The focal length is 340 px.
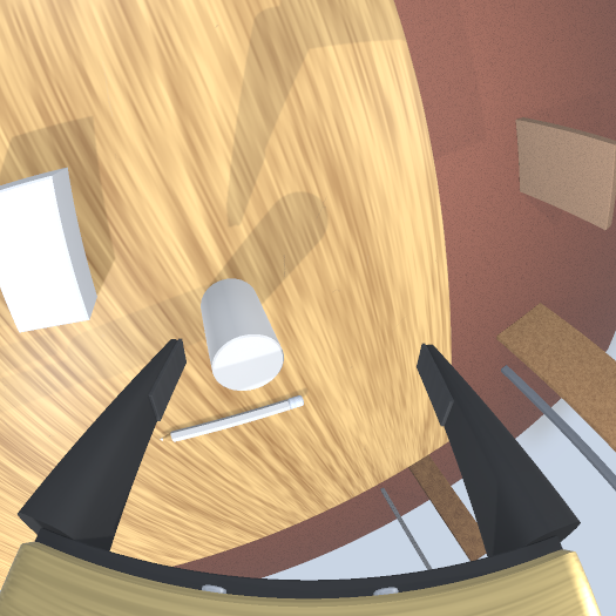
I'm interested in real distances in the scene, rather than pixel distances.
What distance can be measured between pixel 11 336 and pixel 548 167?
1825 mm

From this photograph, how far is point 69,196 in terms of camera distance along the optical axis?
0.428ft

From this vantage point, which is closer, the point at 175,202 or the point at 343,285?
the point at 175,202

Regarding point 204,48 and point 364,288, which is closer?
point 204,48

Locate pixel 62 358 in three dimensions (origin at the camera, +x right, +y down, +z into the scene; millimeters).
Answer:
(-157, 33, 177)

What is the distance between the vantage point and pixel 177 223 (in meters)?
0.165

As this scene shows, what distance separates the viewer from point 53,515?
0.055 meters

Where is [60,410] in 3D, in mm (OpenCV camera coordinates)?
(-180, 76, 194)

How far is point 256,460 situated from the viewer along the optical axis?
29.9 centimetres

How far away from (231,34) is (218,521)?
18.05 inches

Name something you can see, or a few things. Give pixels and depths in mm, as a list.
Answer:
- cylinder (239,336): 148 mm
- block (38,250): 119 mm
- pencil (235,419): 248 mm

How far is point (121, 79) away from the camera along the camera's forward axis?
0.116 metres

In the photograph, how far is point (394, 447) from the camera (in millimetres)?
385

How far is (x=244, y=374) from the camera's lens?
159mm

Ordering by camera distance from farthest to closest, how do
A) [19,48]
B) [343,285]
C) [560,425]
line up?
[560,425], [343,285], [19,48]

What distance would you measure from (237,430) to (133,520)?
20.0 centimetres

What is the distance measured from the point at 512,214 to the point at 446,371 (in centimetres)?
185.2

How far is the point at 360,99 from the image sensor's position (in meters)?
0.162
